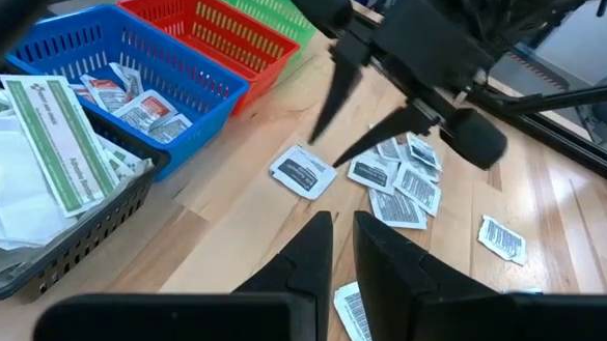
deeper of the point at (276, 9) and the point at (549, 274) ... The point at (276, 9).
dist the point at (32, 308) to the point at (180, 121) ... 176 millimeters.
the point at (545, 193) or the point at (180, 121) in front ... The point at (180, 121).
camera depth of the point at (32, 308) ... 187 millimeters.
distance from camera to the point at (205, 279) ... 229 millimeters.
